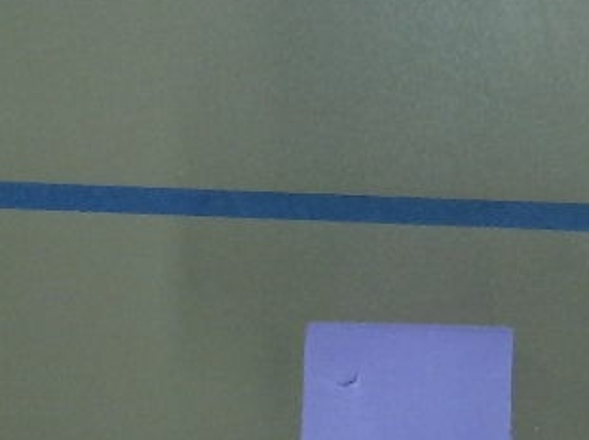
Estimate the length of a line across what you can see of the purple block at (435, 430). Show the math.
Actual size: about 6.0 cm
Opposite edges: (302, 427), (509, 432)
Size in the image = sqrt((509 - 302)^2 + (432 - 427)^2) = 207 px
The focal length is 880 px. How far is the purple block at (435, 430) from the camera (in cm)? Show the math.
Distance = focal length * actual size / size in the image = 880 * 6.0 / 207 = 25.5 cm
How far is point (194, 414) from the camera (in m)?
0.315
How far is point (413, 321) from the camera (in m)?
0.317
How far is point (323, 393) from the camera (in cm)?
25.5
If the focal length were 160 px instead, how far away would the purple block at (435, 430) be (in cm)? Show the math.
Distance = focal length * actual size / size in the image = 160 * 6.0 / 207 = 4.6 cm
